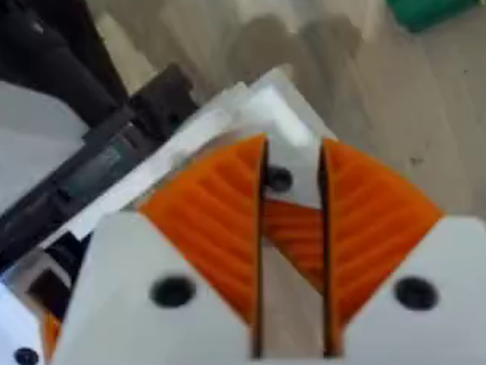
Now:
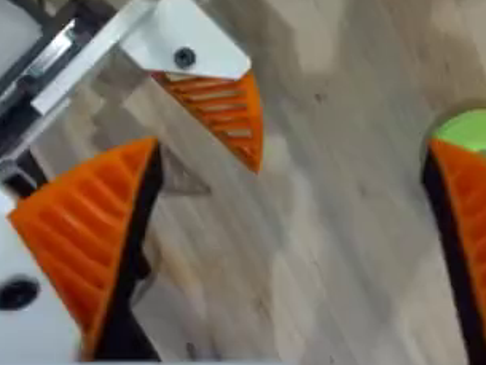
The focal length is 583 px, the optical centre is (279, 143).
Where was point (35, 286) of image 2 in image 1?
on the gripper
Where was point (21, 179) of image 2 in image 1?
[52, 277]
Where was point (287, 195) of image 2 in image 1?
hidden
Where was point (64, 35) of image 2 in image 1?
[114, 146]
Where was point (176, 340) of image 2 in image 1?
out of view
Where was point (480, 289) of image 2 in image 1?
on the gripper
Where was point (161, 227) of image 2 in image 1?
hidden
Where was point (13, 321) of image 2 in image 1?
on the gripper
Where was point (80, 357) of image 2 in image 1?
on the gripper
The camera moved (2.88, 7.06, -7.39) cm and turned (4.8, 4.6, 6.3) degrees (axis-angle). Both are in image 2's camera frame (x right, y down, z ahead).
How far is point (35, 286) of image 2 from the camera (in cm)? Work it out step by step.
Same point in image 1: it moves with the camera, so can't triangulate
Depth by eye ~ 12.0 cm
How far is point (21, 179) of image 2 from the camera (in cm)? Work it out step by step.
Same point in image 1: (52, 277)
Lens distortion: small
Without the rotation = (52, 277) rotated by (-4.8, -4.6, -6.3) degrees = (10, 364)
Disparity in y = 364 - 179 = 185 px
Pixels from centre = 364 - 143 = 221 px
Depth = (focal length * move down - pixels from centre * move ahead) / disparity = (583 * 7.06 - 221 * (-7.39)) / 185 = (4115.98 - (-1633.19)) / 185 = 5749.17 / 185 = 31.1 cm
